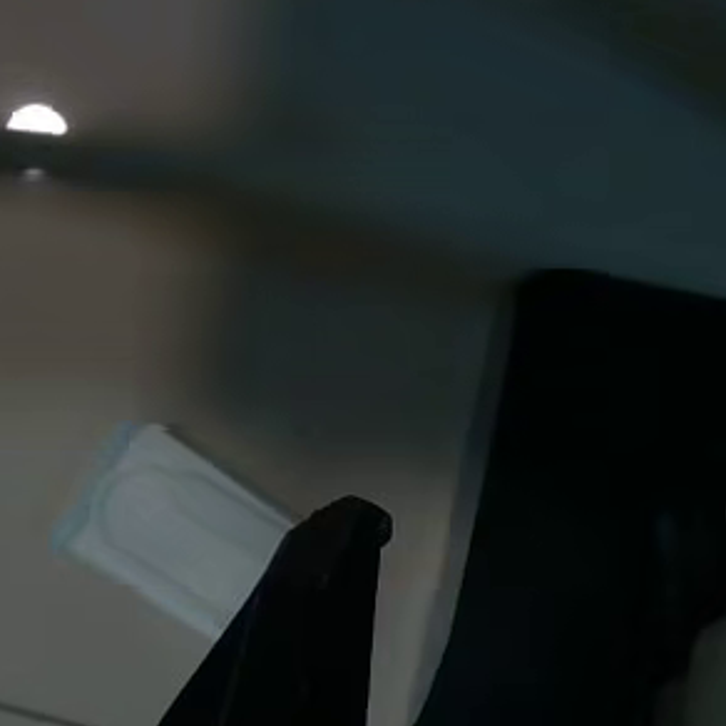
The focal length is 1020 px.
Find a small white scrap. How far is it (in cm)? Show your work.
Location: (165, 520)
Edge pixels: (136, 591), (214, 466)
Size in pixels = √((214 - 136)² + (591 - 466)²) = 147 px
Real size ≈ 10.2 cm
Distance = focal length · real size / size in pixels = 1020 · 10.2 / 147 = 70.8 cm
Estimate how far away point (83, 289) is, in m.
0.688
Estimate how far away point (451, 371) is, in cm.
67.5
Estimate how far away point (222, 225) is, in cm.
68.1
